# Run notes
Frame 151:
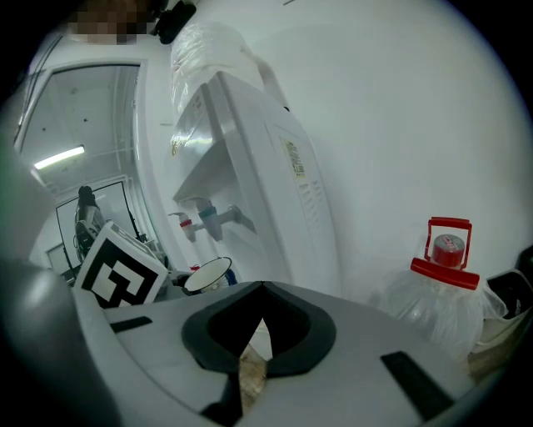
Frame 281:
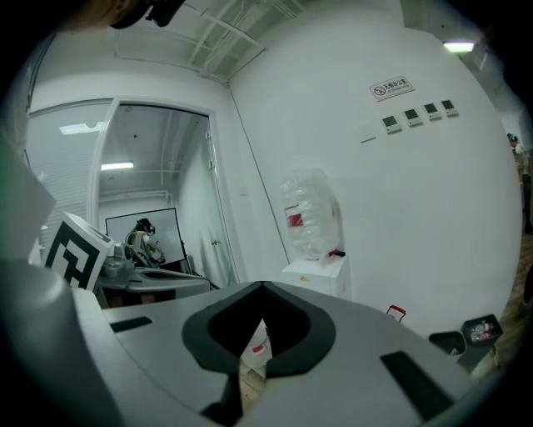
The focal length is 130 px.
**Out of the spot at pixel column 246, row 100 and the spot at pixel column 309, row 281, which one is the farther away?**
The spot at pixel column 246, row 100

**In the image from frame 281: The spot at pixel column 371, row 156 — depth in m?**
Approximately 0.511 m

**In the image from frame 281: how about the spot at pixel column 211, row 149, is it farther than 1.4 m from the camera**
No

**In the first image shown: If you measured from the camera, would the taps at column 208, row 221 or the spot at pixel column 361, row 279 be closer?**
The taps at column 208, row 221

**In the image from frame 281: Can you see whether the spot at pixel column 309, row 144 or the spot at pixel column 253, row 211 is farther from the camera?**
The spot at pixel column 253, row 211

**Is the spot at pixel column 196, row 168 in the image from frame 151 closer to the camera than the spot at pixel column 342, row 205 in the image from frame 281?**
Yes

